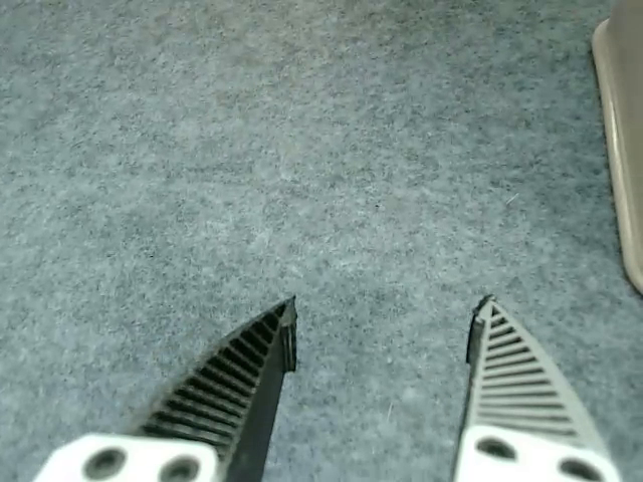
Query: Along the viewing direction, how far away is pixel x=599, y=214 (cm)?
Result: It's roughly 17 cm from the lens.
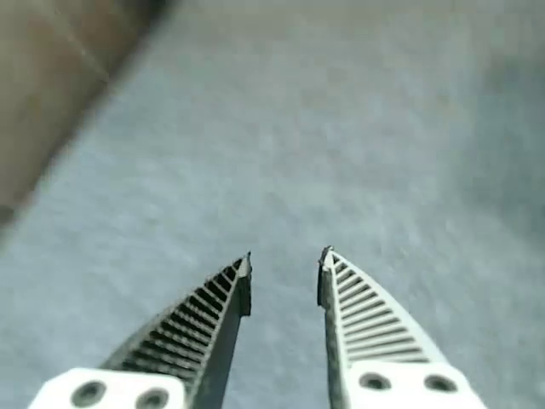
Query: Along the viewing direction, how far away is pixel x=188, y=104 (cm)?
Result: It's roughly 46 cm from the lens.
